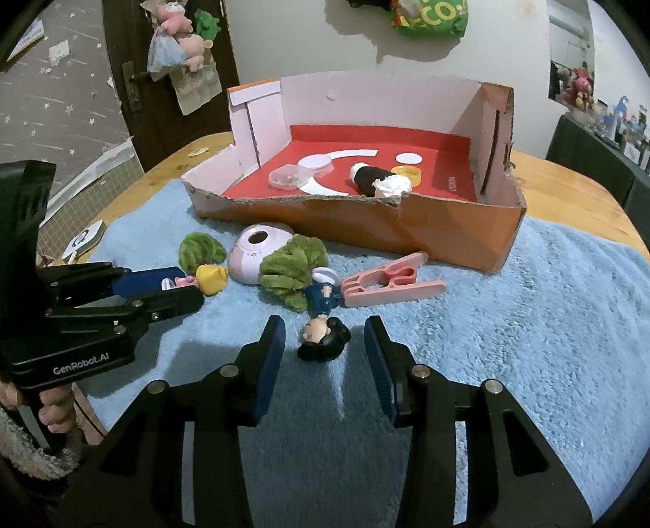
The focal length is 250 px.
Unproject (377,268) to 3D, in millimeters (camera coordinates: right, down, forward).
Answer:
(33, 6, 149)

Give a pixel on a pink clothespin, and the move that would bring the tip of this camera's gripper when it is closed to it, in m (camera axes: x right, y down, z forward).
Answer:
(390, 280), offset (0.038, -0.024, 0.011)

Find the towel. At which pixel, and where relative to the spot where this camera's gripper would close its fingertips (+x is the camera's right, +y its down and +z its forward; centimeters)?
[528, 345], offset (11.9, 1.4, -2.6)

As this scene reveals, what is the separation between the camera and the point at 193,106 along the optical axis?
103.0 cm

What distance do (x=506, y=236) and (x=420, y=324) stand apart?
75 millimetres

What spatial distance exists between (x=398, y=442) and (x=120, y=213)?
0.477 meters

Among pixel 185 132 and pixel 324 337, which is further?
pixel 185 132

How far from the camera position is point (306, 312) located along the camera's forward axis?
0.481 feet

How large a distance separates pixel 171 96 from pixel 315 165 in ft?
3.974

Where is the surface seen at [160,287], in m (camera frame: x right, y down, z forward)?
(-0.120, 0.021, 0.156)

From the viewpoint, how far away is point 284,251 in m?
0.140

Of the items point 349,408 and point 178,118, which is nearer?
point 349,408

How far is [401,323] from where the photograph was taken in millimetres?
132

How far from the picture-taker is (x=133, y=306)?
0.357ft

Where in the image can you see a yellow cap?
[408,174]

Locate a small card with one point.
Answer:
[85, 240]

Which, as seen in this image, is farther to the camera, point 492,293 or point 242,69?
point 242,69

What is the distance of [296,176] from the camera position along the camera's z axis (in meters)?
0.245

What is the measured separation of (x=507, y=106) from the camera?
4.74 inches

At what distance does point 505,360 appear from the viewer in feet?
0.335

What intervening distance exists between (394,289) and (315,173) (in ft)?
0.553
